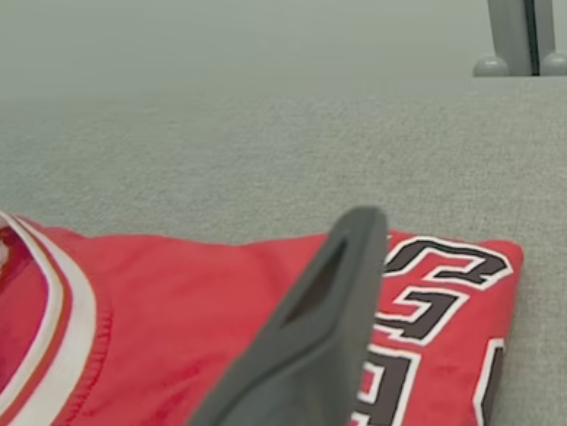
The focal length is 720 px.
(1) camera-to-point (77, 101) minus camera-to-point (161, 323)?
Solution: 298 mm
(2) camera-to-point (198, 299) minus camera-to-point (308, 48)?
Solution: -528 mm
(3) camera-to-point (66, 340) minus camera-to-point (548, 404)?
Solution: 42 mm
